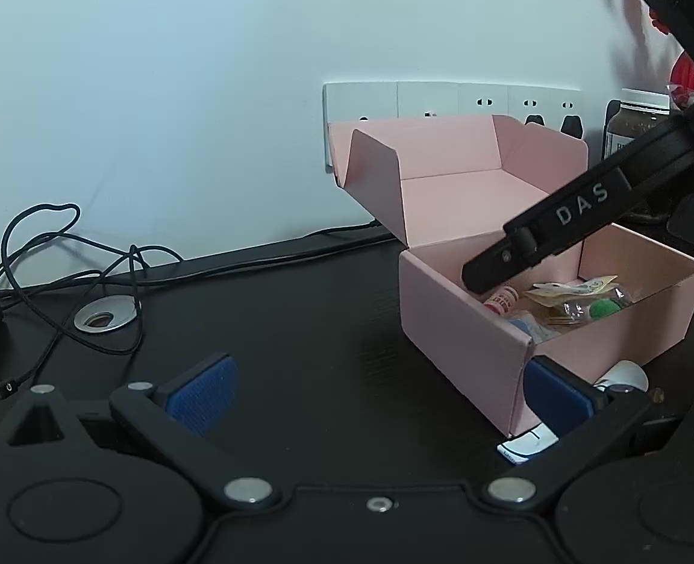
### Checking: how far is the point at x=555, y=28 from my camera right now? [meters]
0.529 m

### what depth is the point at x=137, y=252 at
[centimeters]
38.6 cm

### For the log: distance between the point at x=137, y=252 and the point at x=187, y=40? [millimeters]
206 mm

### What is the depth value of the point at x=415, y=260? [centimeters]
25.5 cm

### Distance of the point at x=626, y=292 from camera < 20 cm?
No

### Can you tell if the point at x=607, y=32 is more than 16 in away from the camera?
Yes

